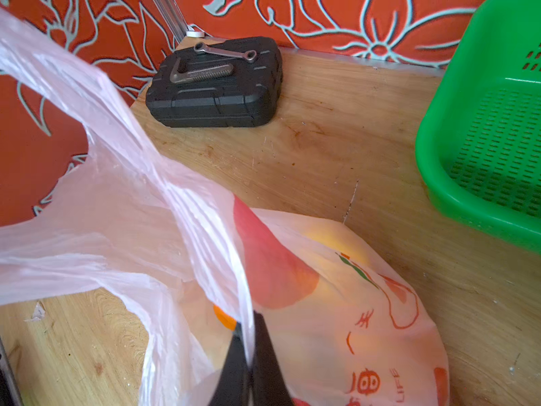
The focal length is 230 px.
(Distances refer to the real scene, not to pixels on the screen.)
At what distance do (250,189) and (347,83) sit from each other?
0.758 feet

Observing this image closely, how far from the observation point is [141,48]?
1.766 feet

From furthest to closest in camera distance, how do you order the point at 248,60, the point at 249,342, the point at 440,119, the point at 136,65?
1. the point at 136,65
2. the point at 248,60
3. the point at 440,119
4. the point at 249,342

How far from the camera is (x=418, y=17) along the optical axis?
332 millimetres

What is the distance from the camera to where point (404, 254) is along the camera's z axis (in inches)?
10.94

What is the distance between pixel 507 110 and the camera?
11.85 inches

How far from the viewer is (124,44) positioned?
50.3cm

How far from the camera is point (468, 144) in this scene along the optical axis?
299 mm

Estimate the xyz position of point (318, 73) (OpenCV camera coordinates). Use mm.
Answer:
(83, -217, 408)

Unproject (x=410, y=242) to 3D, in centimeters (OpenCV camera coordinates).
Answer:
(16.1, 4.2, 28.0)

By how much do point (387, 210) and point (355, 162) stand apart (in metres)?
0.075

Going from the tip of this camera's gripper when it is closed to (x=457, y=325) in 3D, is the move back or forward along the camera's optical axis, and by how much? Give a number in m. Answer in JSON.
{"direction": "forward", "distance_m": 0.150}

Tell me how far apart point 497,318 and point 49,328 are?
607 mm

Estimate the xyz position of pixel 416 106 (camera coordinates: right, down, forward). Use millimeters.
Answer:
(206, -129, 339)

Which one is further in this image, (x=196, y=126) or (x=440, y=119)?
(x=196, y=126)

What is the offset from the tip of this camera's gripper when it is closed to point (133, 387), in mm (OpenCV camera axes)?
(-173, 181, 199)

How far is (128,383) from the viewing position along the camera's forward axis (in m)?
0.297

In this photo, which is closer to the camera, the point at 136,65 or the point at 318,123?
the point at 318,123

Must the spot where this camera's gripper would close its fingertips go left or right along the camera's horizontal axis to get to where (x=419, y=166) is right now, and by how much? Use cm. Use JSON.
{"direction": "right", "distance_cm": 14.1}

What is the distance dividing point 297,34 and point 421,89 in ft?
0.805

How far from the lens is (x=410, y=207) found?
29.4 cm

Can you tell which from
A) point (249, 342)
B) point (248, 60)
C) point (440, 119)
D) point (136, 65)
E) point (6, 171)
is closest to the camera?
point (249, 342)

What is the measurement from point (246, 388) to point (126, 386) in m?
0.352

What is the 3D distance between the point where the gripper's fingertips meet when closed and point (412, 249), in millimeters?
249

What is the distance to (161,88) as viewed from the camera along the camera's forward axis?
1.311ft

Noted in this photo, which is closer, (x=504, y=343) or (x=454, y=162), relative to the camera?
(x=504, y=343)

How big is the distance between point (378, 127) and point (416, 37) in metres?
0.143
